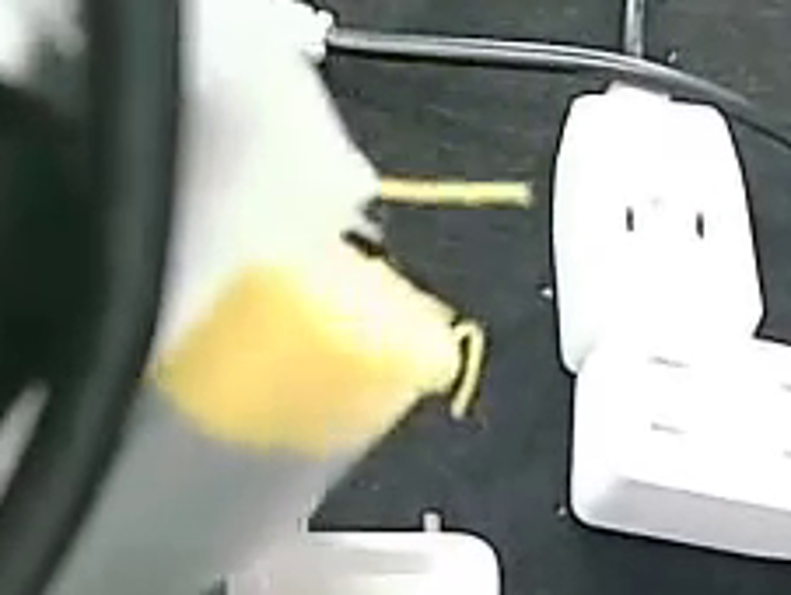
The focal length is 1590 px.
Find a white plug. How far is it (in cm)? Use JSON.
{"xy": [645, 204], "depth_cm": 26.3}
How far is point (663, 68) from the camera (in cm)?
29.2
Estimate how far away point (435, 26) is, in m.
0.301
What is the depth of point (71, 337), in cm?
8.3
